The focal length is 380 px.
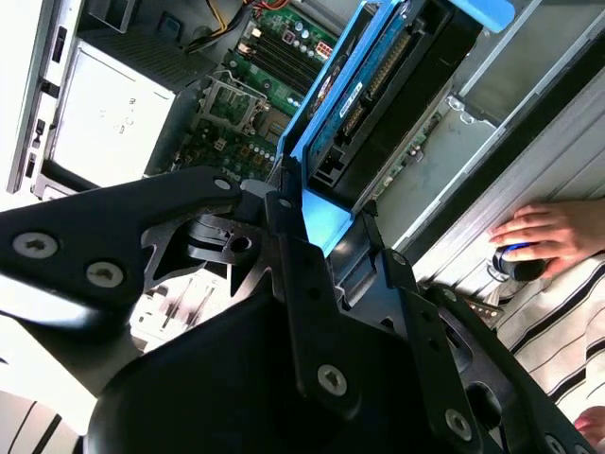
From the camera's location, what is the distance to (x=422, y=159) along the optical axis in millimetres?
440

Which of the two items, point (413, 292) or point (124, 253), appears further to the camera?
point (413, 292)

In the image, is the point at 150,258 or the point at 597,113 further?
the point at 597,113

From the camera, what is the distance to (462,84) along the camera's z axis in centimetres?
29.0

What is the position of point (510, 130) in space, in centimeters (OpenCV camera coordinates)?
(16.3, -7.3, 28.7)

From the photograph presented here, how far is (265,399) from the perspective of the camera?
0.063m

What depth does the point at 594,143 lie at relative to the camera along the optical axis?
18.13 inches

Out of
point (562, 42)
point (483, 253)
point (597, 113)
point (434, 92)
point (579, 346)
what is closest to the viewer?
point (434, 92)

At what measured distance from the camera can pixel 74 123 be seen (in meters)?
0.311

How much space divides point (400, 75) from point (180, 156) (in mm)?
389

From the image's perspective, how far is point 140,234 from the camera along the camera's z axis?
7.8 centimetres

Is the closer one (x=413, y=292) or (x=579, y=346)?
(x=413, y=292)

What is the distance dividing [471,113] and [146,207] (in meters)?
0.286

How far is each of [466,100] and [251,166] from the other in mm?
264

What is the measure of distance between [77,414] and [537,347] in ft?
2.692

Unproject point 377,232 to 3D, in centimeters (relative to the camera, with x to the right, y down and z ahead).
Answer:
(2.9, 0.3, 14.1)

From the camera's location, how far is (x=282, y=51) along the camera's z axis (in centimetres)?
40.1

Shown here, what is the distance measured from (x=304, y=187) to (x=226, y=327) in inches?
3.29

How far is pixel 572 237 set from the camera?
46.8 cm

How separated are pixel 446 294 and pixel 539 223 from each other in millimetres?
449

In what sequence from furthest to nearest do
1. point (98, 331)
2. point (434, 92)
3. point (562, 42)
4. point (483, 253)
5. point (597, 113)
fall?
point (483, 253), point (597, 113), point (562, 42), point (434, 92), point (98, 331)

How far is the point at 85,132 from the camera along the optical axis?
0.315 m

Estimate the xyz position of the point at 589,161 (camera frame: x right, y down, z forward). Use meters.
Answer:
(0.370, -0.082, 0.474)
